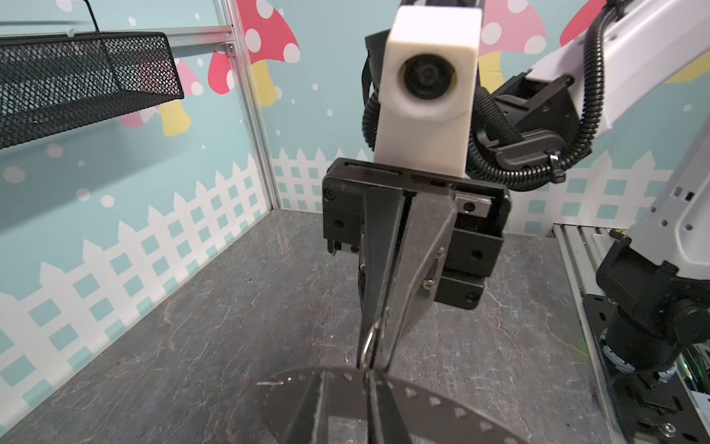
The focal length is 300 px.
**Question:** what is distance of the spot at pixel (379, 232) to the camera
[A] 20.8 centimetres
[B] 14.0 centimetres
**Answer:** B

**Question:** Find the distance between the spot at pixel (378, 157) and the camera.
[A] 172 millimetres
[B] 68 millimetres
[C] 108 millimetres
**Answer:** A

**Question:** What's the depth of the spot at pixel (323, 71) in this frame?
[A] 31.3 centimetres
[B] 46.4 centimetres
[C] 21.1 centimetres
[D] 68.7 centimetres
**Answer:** D

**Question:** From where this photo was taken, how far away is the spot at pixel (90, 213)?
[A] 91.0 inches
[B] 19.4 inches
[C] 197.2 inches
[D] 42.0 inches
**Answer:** B

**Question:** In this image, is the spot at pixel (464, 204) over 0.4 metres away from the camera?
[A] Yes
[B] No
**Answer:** B

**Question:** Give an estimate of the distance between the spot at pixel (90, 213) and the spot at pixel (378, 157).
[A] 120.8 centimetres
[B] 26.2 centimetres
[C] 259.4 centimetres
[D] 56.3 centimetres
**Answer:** D

